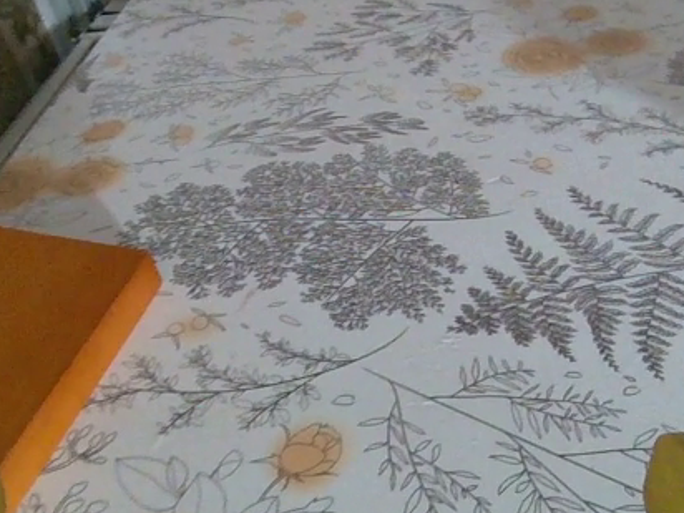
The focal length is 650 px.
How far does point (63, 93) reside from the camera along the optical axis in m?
0.373

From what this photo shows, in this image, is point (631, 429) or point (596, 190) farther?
point (596, 190)

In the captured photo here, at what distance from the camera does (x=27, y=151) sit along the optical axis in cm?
33.2

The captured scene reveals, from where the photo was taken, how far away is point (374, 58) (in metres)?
0.362

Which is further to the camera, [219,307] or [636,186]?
[636,186]

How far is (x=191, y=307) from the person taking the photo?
0.242m

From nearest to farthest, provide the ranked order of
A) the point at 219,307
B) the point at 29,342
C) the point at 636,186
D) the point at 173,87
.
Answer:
the point at 29,342 < the point at 219,307 < the point at 636,186 < the point at 173,87

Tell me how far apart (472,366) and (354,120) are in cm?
15.4

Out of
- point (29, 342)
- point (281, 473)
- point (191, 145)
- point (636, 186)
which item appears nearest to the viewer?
point (281, 473)

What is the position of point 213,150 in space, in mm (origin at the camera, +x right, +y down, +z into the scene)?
(-63, -52, 314)

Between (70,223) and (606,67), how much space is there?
274 millimetres

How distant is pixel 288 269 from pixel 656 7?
276 mm

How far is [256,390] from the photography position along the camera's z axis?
213 millimetres

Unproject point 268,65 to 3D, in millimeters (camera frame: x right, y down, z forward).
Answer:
(-43, -111, 370)

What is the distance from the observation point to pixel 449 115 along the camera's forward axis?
1.032 ft

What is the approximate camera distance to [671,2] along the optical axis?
0.374 m

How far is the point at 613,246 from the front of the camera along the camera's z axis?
0.243m

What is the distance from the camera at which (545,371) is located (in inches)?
8.21

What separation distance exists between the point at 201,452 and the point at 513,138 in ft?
0.633

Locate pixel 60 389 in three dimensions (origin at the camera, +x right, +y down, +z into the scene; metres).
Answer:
(-0.089, 0.042, 0.201)

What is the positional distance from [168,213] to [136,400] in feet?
0.318

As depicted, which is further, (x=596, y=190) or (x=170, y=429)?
(x=596, y=190)

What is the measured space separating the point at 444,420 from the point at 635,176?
0.141 m
